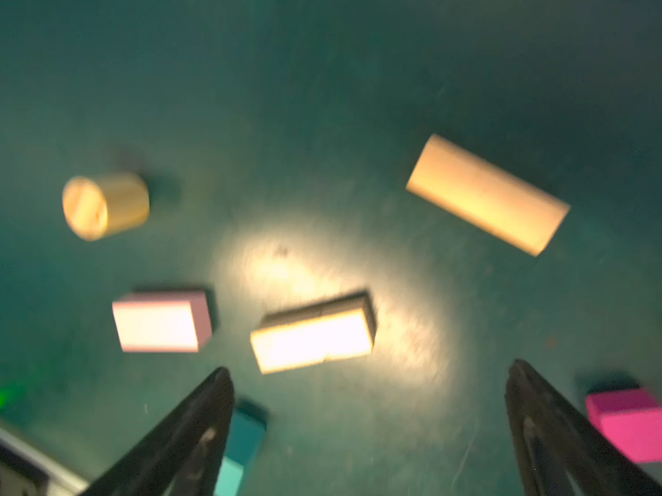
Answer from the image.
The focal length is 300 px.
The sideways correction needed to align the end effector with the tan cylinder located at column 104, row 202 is 14 centimeters left.
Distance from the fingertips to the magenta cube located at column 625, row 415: 16 centimeters.
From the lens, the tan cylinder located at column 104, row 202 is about 17 centimeters away.
